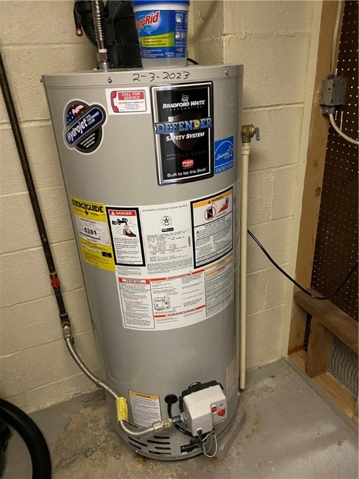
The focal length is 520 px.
Q: Give an estimate of the overall length of the gas water heater. [m]
A: 1.27
Q: What does the gas water heater measure across? [m]
A: 0.51
Q: How long do you think the white pvc pipe seen at (x=243, y=266) is? [m]
A: 0.95
Q: Depth of the gas water heater from the viewer? [m]
A: 1.65
Q: I'm curious how wide the white instruction label seen at (x=173, y=261) is. [m]
A: 0.48
Q: Would the flexible gas connector hose seen at (x=116, y=396) go between two walls 0.01 m apart? Answer yes or no.
A: No.
